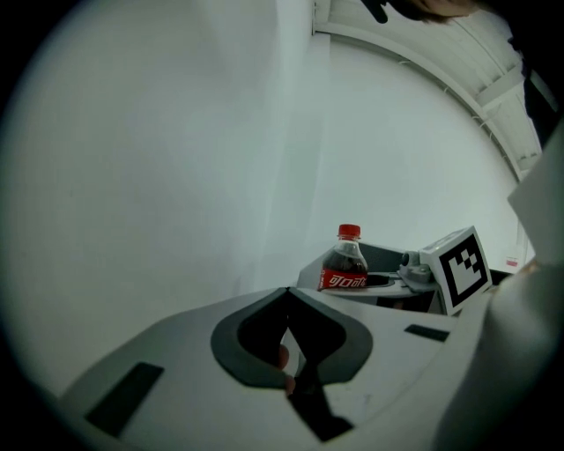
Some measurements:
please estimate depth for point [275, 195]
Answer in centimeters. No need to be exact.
Around 50 cm.
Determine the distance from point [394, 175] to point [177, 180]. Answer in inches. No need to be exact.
Around 32 in.
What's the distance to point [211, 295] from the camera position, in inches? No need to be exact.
Around 11 in.
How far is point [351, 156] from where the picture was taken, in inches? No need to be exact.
Around 21 in.
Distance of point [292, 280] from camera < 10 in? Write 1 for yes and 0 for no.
0
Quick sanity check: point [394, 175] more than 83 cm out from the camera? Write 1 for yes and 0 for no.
0
